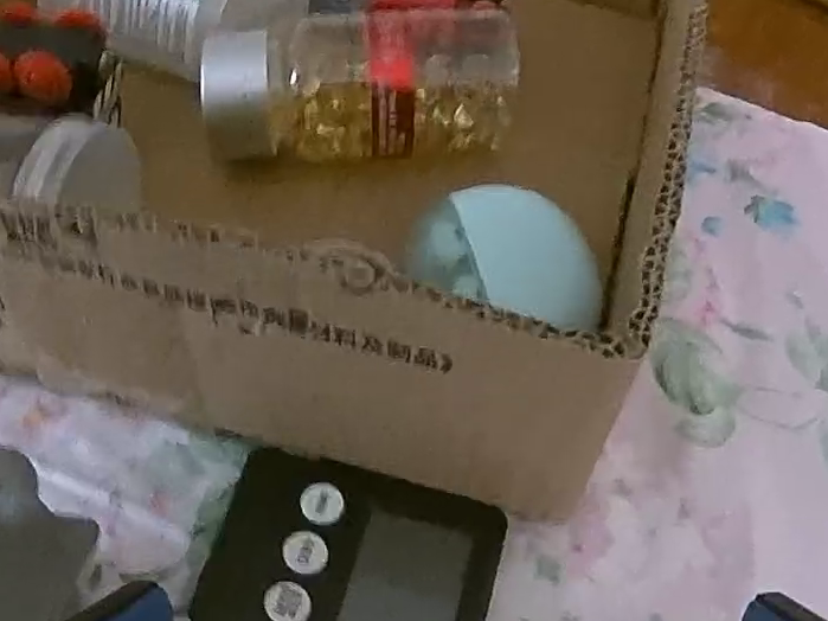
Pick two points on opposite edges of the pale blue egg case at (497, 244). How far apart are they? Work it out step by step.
Actual span: about 5.2 cm
Endpoints: (418, 219), (600, 277)
Span in pixels = sqrt((600 - 418)^2 + (277 - 219)^2) = 191 px
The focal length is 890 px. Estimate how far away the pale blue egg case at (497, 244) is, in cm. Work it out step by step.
Distance = focal length * actual span / span in pixels = 890 * 5.2 / 191 = 24.2 cm
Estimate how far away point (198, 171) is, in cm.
26.5
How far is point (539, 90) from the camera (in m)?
0.312
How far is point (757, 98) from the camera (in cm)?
34.9
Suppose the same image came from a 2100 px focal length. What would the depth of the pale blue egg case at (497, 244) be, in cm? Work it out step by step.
Distance = focal length * actual span / span in pixels = 2100 * 5.2 / 191 = 57.2 cm
